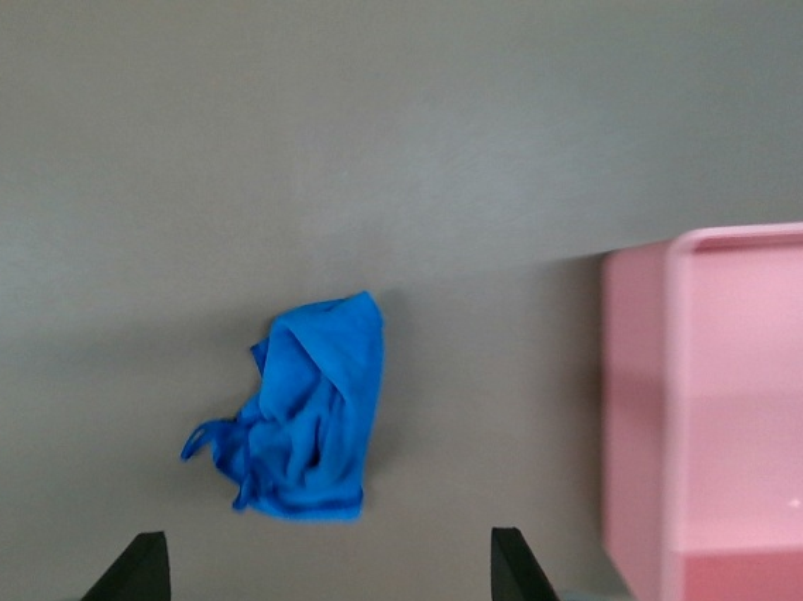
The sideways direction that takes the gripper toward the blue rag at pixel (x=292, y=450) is left.
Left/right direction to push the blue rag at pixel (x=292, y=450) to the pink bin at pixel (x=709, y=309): right.
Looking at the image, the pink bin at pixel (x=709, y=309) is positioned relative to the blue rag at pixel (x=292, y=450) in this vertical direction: up.
